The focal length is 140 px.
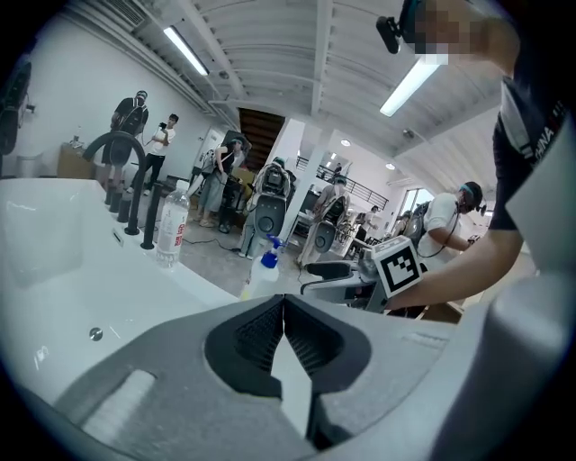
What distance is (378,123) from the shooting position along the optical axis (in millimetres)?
1812

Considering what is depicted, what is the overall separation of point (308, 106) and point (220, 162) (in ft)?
6.836

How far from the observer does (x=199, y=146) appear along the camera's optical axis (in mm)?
3594

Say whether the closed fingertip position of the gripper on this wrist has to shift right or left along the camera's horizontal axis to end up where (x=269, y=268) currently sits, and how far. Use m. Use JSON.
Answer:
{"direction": "left", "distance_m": 0.043}

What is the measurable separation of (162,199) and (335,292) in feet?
11.520

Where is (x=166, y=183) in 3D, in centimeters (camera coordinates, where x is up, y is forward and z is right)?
(122.2, 282.4, -324.0)

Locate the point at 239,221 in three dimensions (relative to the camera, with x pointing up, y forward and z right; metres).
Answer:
(0.157, 2.700, -0.967)

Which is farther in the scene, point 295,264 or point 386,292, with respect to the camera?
point 295,264

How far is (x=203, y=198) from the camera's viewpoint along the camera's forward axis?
1996 mm

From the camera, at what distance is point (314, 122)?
2327mm

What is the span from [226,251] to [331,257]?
2253mm

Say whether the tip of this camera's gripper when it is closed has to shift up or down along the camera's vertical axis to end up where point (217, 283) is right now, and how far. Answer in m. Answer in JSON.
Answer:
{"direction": "down", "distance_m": 0.437}

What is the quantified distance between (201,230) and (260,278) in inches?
81.43

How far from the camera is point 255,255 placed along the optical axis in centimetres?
180.9

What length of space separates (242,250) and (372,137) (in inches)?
126.92

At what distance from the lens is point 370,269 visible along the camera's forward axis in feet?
0.610

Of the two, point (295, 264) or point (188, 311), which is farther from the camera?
point (295, 264)

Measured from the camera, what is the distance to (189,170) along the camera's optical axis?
372.6 centimetres

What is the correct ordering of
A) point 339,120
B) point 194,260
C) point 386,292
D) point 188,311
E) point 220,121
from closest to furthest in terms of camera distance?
point 386,292
point 188,311
point 194,260
point 339,120
point 220,121

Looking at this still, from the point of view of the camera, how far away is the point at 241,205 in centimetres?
279.7

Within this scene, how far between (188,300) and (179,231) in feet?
0.558

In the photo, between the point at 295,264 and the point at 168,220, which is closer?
the point at 168,220

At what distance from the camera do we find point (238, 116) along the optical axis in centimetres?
304.8

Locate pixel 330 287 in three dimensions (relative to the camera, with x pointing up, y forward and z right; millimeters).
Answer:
(-86, 183, 64)

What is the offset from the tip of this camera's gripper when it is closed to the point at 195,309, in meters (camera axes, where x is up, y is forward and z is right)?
(-0.136, 0.145, -0.221)

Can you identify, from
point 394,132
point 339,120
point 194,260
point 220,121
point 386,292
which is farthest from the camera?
point 220,121

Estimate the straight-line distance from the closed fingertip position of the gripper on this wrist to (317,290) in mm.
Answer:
92
